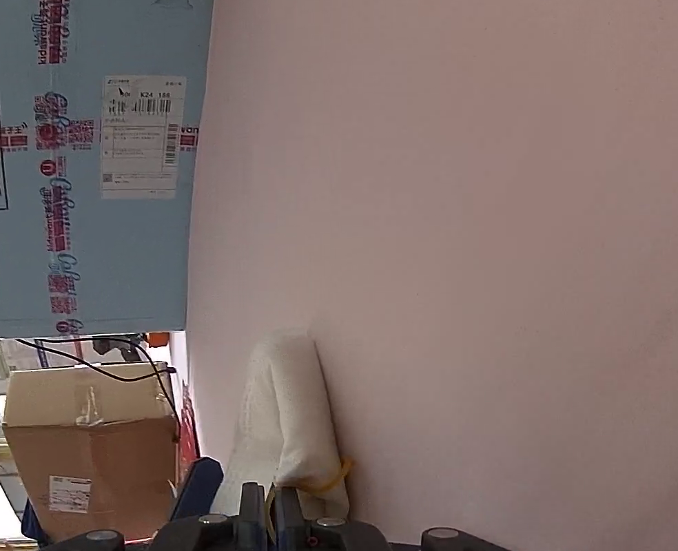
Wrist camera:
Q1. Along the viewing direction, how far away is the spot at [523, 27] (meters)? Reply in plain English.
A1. Relative to the camera, the spot at [523, 27] sits at a depth of 0.092 m.

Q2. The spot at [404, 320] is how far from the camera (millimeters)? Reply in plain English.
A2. Looking through the camera, the spot at [404, 320] is about 139 mm away.

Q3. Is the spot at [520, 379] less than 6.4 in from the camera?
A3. Yes.

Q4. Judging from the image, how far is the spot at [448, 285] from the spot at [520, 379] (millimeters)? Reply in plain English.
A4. distance from the spot at [448, 285] to the spot at [520, 379] is roughly 32 mm

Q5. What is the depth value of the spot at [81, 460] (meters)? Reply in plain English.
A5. The estimated depth of the spot at [81, 460] from the camera is 0.730 m.

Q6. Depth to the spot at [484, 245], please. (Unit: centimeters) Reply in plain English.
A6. Measured from the camera, the spot at [484, 245] is 10.8 cm away.

